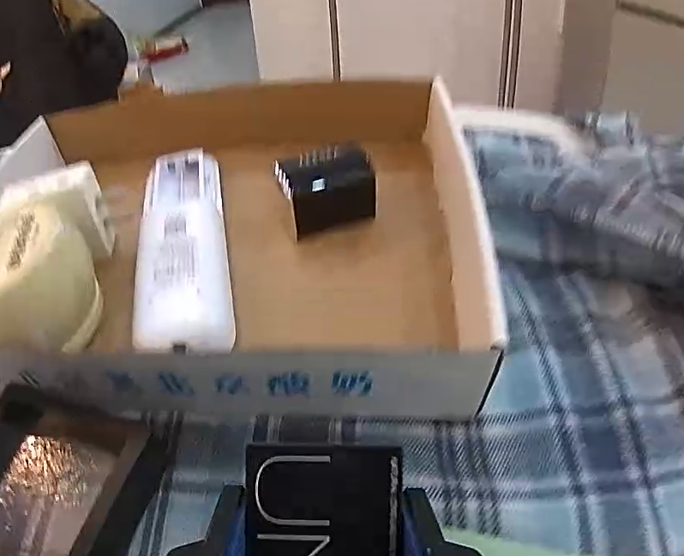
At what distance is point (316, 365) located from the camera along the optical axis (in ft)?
0.49

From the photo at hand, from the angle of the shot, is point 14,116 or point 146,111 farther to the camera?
point 14,116

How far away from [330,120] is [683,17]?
3.500 feet

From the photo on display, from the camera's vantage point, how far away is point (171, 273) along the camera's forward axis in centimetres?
20.3

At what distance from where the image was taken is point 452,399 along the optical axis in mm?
159

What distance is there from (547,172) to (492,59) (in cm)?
141.9

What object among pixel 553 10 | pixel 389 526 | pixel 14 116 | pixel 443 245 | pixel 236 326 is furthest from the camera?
pixel 553 10

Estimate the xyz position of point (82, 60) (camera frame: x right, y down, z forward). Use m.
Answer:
(-0.675, -0.613, 1.213)

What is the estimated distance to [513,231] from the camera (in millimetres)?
235

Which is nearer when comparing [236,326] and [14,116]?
[236,326]

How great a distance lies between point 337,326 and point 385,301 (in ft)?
0.08

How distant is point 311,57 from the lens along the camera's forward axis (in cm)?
156.5

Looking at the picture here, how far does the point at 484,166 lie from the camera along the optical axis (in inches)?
10.45

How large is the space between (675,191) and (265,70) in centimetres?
159.1

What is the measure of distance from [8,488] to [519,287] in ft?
0.71

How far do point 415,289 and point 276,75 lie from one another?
1.59 m

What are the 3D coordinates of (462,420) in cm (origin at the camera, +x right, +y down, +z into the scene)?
(4.1, 4.7, 17.0)

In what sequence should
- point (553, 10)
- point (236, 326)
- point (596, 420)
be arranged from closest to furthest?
point (596, 420) < point (236, 326) < point (553, 10)

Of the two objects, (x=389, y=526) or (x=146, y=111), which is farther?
(x=146, y=111)

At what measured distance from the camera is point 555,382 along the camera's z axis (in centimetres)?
17.9

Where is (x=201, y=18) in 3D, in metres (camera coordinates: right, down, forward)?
(-1.029, -2.024, 3.595)

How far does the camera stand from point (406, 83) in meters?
0.27

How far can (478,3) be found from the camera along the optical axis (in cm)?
135.9
